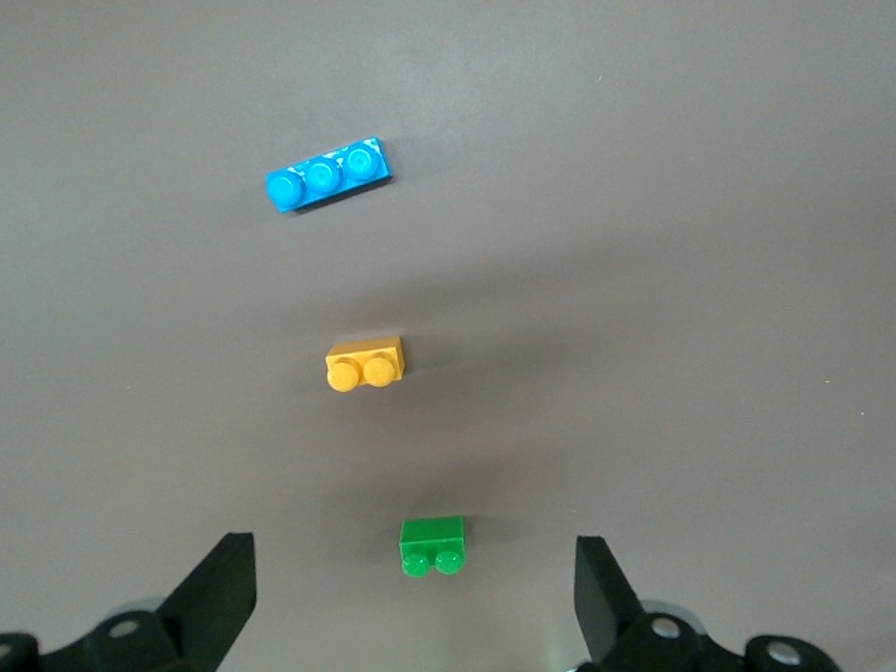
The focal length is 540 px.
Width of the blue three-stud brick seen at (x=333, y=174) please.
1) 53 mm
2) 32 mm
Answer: 2) 32 mm
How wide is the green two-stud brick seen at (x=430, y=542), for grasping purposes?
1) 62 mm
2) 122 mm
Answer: 1) 62 mm
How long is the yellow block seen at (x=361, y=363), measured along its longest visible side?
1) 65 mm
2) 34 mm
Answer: 1) 65 mm
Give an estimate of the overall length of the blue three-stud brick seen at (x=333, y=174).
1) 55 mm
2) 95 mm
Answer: 2) 95 mm
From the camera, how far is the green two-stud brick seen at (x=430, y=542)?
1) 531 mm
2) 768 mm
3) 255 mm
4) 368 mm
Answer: 1) 531 mm
